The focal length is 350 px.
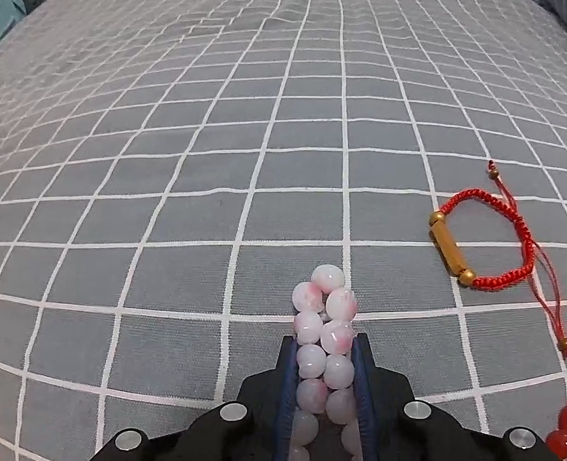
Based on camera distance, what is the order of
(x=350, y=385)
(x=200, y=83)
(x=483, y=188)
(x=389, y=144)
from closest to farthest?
(x=350, y=385) < (x=483, y=188) < (x=389, y=144) < (x=200, y=83)

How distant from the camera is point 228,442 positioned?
0.207 ft

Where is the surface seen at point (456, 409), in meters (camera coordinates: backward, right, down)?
(-0.105, 0.064, 0.066)

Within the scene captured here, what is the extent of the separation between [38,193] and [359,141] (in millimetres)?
225

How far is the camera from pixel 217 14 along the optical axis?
0.440 m

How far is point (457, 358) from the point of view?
0.387ft

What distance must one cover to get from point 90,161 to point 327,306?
0.198 meters

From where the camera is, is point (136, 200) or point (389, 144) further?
point (389, 144)

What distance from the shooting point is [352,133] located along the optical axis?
218 mm

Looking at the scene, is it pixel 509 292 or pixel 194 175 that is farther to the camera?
pixel 194 175

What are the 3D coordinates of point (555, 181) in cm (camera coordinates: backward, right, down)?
(-18.7, 19.0, -4.1)

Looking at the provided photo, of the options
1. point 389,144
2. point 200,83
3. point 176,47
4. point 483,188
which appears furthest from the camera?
point 176,47

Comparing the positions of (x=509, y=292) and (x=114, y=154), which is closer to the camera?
(x=509, y=292)

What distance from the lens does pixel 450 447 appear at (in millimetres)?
53

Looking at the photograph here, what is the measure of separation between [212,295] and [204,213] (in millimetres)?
49

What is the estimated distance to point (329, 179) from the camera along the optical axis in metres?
0.188

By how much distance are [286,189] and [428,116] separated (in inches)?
5.34

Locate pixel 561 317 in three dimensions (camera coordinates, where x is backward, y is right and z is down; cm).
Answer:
(-12.4, 13.4, 3.9)

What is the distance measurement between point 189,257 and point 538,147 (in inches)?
10.44

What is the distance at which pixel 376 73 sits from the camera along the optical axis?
0.288 metres

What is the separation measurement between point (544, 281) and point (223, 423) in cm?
16.3

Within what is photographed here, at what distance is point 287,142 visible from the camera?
213 millimetres

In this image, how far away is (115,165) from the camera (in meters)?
0.210
